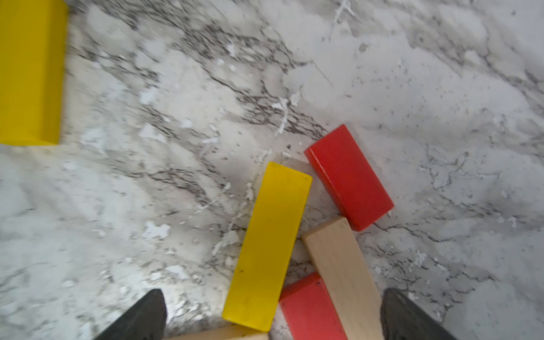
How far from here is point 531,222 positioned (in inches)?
6.81

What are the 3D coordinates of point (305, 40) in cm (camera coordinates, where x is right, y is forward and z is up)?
(2.4, 16.9, 8.9)

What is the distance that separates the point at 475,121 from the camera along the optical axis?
178mm

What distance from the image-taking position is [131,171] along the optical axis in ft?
0.473

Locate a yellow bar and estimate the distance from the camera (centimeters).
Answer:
(267, 245), 13.5 centimeters

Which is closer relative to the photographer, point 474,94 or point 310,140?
point 310,140

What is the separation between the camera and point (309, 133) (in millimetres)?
161

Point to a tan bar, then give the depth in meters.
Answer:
(343,282), 0.138 meters

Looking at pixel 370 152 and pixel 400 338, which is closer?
pixel 400 338

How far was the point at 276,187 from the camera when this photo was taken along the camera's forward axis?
14.0 cm

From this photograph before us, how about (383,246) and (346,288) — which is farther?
(383,246)

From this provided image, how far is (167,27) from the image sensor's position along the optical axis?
158 millimetres

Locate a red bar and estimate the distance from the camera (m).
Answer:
(317, 328), 0.133 m

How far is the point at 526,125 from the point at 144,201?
29.2 cm

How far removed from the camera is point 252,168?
0.154 m

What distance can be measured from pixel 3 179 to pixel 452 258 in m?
0.302

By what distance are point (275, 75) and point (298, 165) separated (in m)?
0.062

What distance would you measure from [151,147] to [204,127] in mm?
37

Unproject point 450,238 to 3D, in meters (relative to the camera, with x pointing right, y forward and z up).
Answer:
(0.129, 0.164, -0.046)

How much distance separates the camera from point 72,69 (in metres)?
0.147
